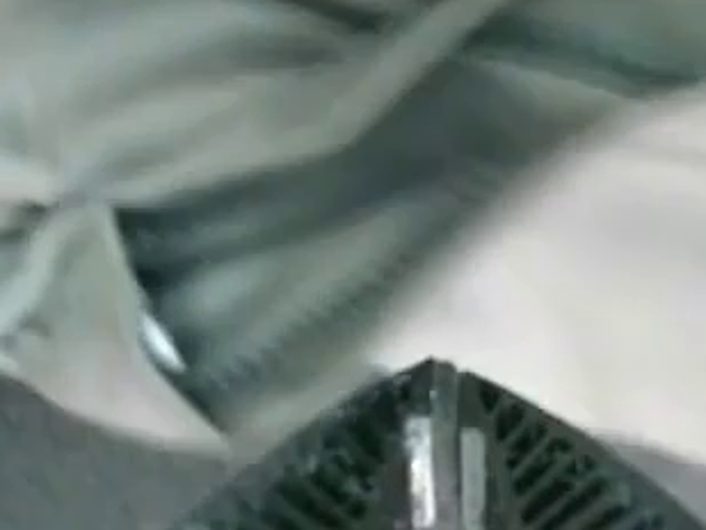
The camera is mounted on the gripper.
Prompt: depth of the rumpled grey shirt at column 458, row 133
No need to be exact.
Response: Approximately 0.15 m

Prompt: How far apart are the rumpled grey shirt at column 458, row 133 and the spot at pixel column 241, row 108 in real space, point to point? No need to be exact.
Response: Approximately 0.03 m

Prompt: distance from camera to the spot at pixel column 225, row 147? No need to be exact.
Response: Approximately 0.15 m

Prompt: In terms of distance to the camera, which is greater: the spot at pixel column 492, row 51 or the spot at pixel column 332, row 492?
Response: The spot at pixel column 492, row 51

